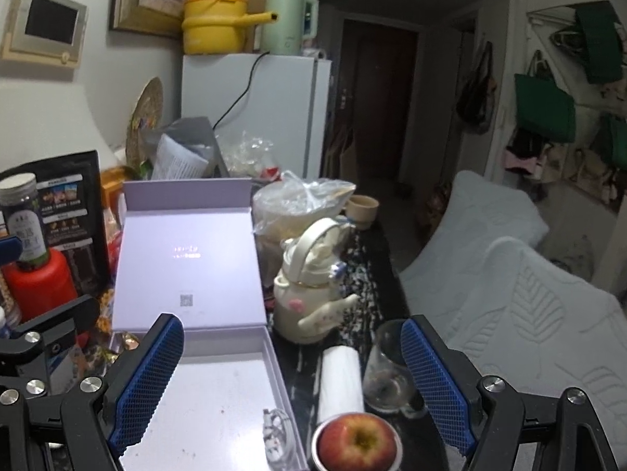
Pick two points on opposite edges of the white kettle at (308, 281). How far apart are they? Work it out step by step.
True span ≈ 9.5 cm
Opposite edges: (274, 281), (342, 281)
Span in the image = 342 - 274 = 68 px
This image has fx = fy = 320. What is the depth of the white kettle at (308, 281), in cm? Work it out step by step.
Depth = focal length · true span / span in the image = 320 · 9.5 / 68 = 44.7 cm
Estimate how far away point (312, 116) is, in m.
1.010
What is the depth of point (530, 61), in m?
1.296
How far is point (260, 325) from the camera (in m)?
0.428
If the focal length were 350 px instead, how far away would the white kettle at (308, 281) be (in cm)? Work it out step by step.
Depth = focal length · true span / span in the image = 350 · 9.5 / 68 = 48.9 cm
